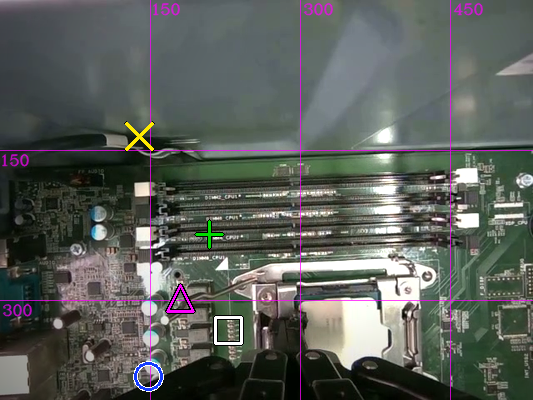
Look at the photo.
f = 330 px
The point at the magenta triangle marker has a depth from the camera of 6.6 inches.
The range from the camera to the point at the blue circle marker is 6.5 inches.
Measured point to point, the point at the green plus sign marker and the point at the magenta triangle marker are 1.4 inches apart.
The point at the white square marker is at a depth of 6.7 inches.
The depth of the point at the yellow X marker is 5.0 inches.
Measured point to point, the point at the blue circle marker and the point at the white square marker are 1.9 inches apart.
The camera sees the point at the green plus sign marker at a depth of 6.6 inches.
